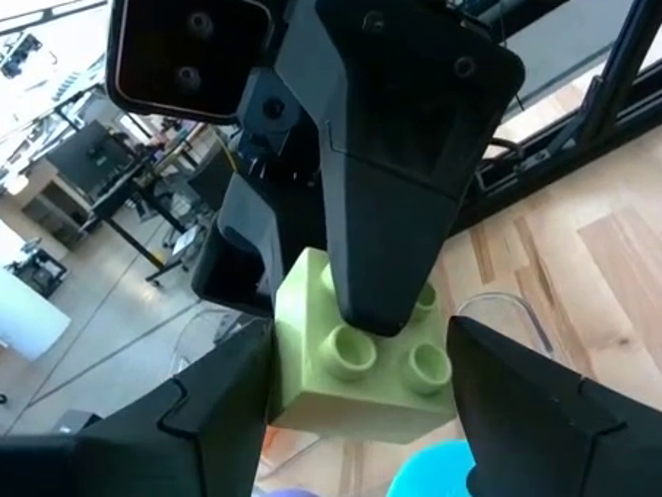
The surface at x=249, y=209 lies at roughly 5.7 in from the camera.
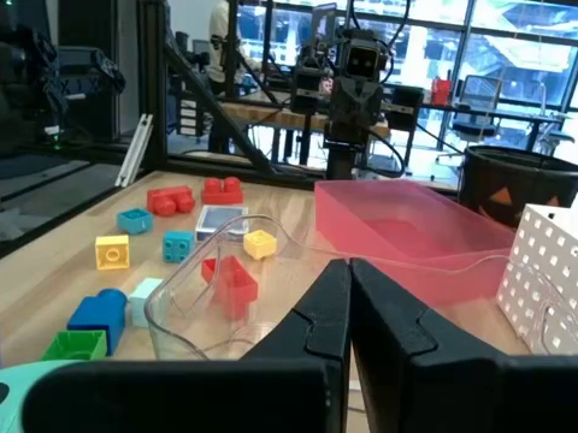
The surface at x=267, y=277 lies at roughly 18.0 in from the camera.
